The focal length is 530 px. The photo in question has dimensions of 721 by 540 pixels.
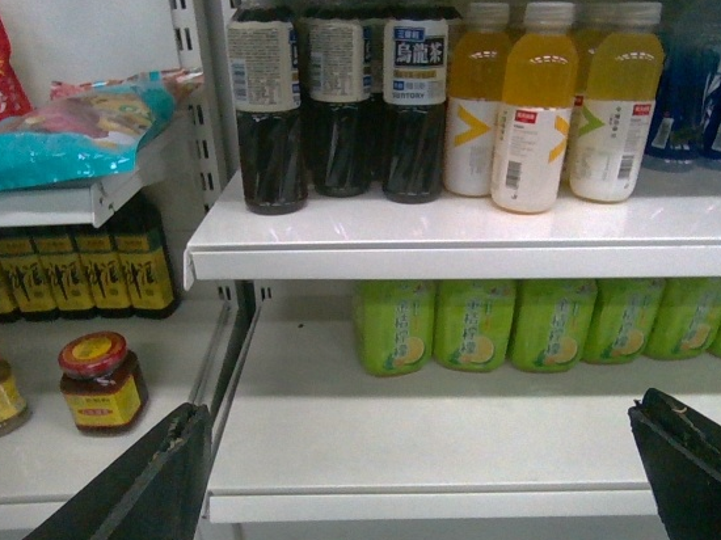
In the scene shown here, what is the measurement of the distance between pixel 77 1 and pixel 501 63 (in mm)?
545

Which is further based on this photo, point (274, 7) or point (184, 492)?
point (274, 7)

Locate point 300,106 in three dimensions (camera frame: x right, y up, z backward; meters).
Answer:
(-0.058, 0.157, -0.518)

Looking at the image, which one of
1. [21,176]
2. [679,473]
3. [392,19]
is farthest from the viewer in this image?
[392,19]

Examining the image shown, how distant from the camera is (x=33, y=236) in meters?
0.769

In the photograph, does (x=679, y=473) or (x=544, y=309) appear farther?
(x=544, y=309)

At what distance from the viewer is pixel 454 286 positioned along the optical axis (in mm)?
653

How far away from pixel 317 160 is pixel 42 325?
559 millimetres

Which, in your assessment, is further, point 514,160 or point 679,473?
point 514,160

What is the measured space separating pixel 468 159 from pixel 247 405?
0.403m

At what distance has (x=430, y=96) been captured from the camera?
50.8 centimetres

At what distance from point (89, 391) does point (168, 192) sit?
34.1 cm

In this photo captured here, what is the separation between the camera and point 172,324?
0.829m

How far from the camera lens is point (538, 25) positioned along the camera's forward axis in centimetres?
46.4

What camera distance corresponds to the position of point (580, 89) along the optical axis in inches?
20.80

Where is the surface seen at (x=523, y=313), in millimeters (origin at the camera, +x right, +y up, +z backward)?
(207, -56, -666)

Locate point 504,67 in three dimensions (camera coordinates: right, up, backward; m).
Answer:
(0.135, 0.191, -0.504)

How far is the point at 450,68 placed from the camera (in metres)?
0.523

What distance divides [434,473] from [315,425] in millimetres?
156

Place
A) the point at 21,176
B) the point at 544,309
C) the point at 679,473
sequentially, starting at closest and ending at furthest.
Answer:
the point at 679,473
the point at 21,176
the point at 544,309

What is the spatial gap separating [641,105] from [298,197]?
0.341m

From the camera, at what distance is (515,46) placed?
48.1cm

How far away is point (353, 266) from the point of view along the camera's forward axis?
47.5 cm
